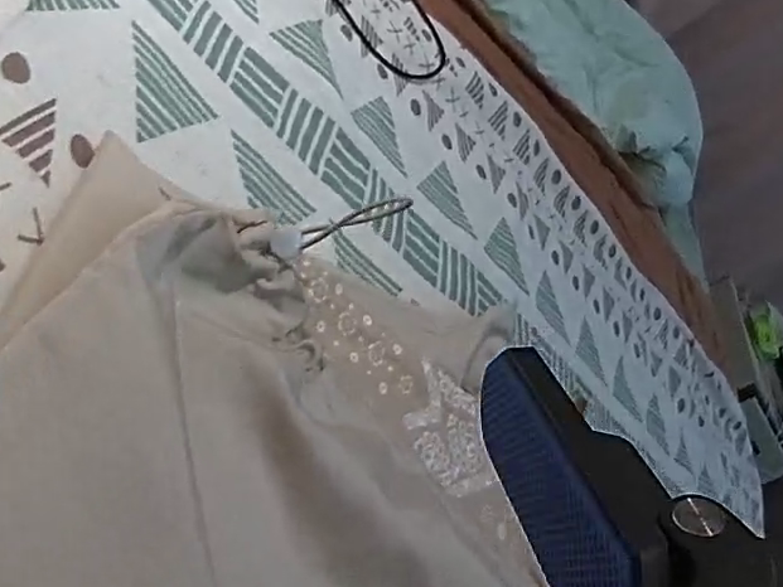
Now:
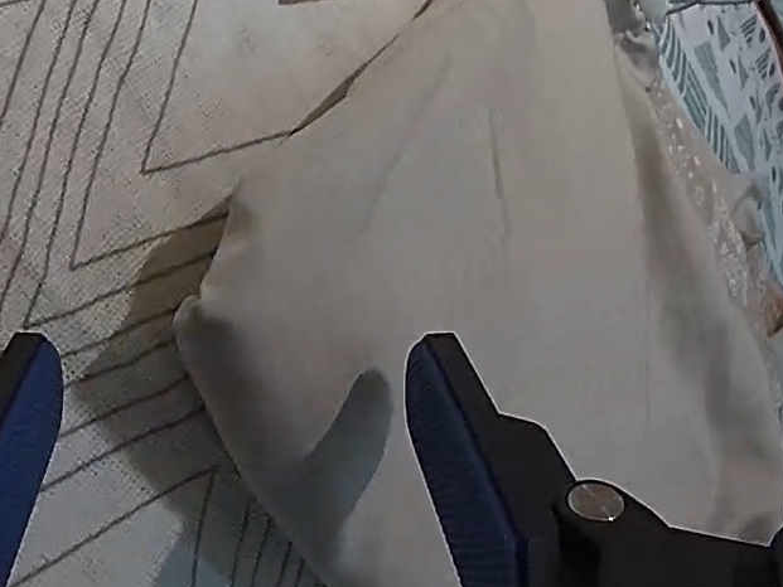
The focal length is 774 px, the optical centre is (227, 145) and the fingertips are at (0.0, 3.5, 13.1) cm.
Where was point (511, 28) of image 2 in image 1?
[39, 389]
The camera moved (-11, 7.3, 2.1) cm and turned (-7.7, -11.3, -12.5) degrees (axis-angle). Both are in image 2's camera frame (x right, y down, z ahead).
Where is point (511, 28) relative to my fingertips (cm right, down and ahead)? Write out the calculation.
Same point in image 1: (39, 389)
Lens distortion: too large to triangulate
Estimated depth ≈ 21.0 cm
Right of the camera ≈ 8.1 cm
Down from the camera ≈ -3.4 cm
From the fingertips = (right, down, depth) − fingertips = (8.1, -3.4, 21.0) − (0.0, 3.5, 13.1) = (8.1, -6.9, 7.9) cm
Between the fingers? no
